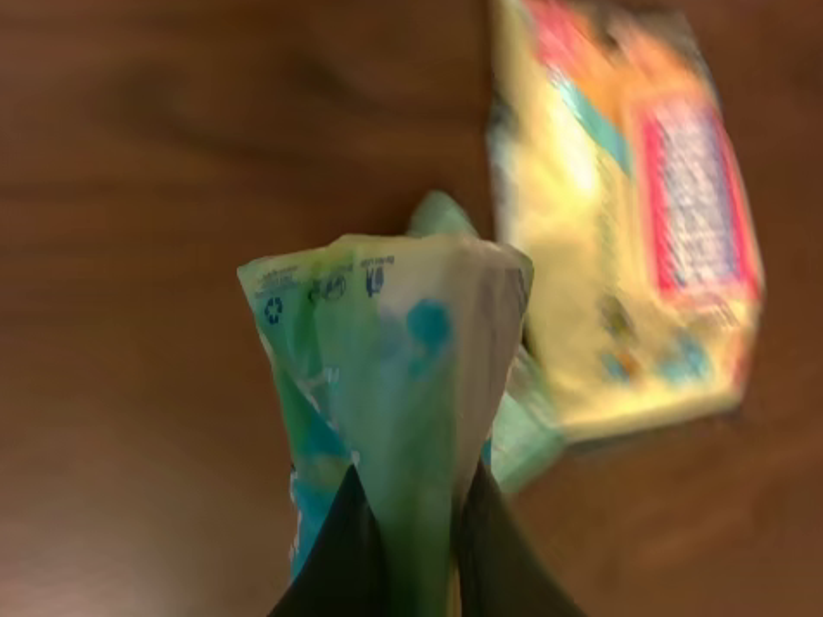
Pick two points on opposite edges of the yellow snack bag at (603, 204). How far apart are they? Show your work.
Real size ≈ 10.7 cm
Edges: (498, 229), (738, 173)
Size in pixels = √((738 - 498)² + (229 - 173)²) = 246 px
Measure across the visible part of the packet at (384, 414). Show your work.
Real size ≈ 4.6 cm
Edges: (384, 239), (384, 553)
Size in pixels = 553 - 239 = 314 px
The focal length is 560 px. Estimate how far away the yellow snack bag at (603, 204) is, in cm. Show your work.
Distance = focal length · real size / size in pixels = 560 · 10.7 / 246 = 24.4 cm
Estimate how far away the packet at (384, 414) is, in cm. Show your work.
Distance = focal length · real size / size in pixels = 560 · 4.6 / 314 = 8.2 cm
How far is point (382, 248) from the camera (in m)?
0.089
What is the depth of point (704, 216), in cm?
24.1
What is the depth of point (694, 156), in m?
0.241
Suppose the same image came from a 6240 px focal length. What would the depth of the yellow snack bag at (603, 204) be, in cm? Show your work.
Distance = focal length · real size / size in pixels = 6240 · 10.7 / 246 = 271.4 cm
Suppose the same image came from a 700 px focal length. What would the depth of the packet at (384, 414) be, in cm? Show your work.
Distance = focal length · real size / size in pixels = 700 · 4.6 / 314 = 10.3 cm
